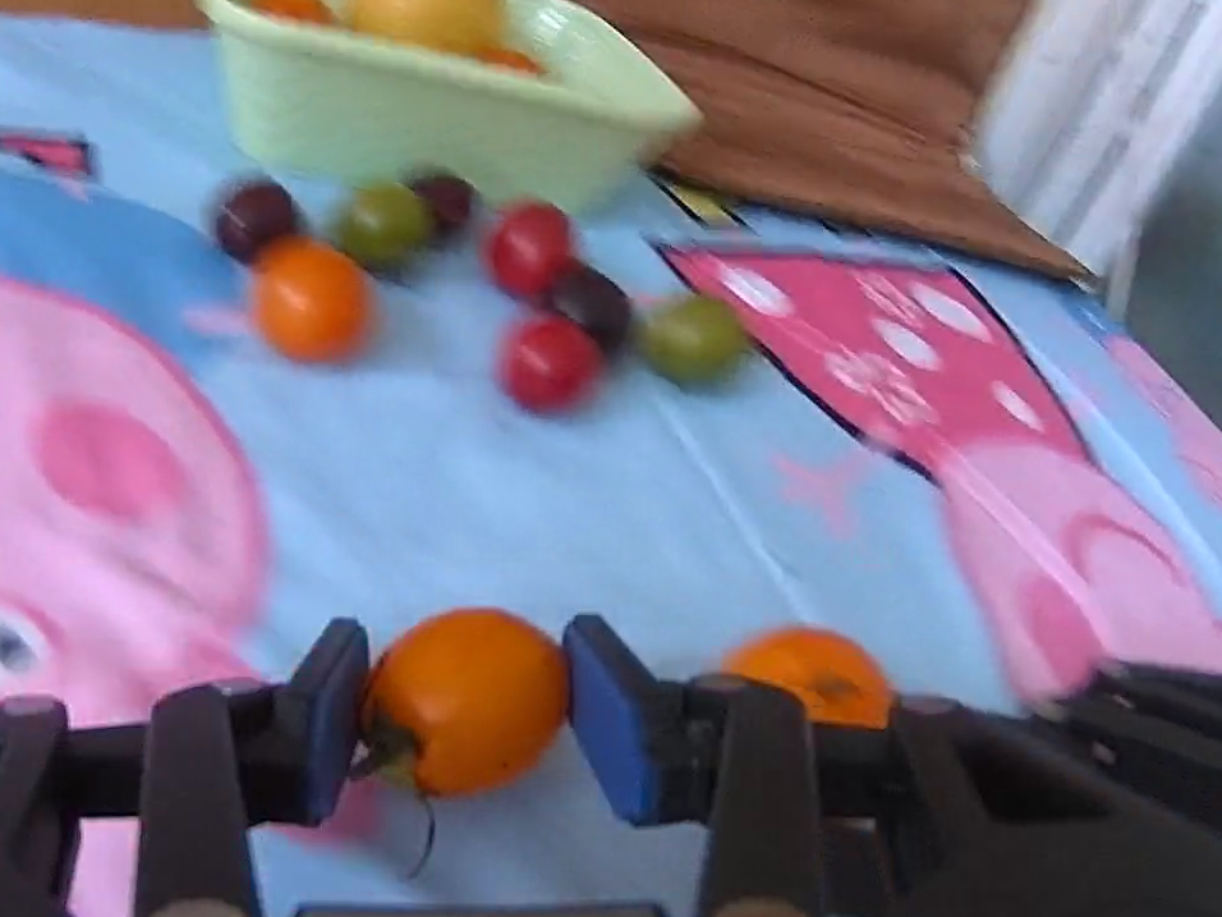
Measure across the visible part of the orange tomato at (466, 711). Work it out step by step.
Actual size: about 3.0 cm
Endpoints: (463, 608), (470, 795)
Apparent size = sqrt((470 - 463)^2 + (795 - 608)^2) = 187 px
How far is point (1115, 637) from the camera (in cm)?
25.0
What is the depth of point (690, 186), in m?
0.40
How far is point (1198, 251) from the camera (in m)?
0.53
